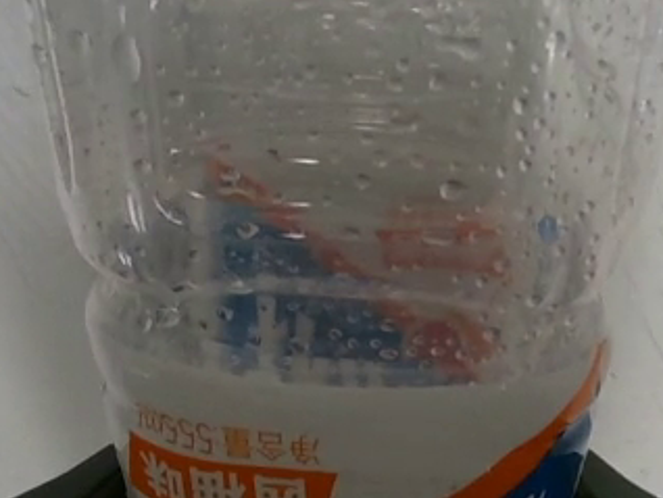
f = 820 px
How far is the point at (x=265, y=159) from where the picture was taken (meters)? Roughly 0.13 m.
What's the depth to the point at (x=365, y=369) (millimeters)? Roughly 90 mm.
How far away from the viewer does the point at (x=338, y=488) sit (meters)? Roughly 0.09 m.
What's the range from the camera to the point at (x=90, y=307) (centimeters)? Roughly 15 cm.
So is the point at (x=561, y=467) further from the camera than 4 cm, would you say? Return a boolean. True
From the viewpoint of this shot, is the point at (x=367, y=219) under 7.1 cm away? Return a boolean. False
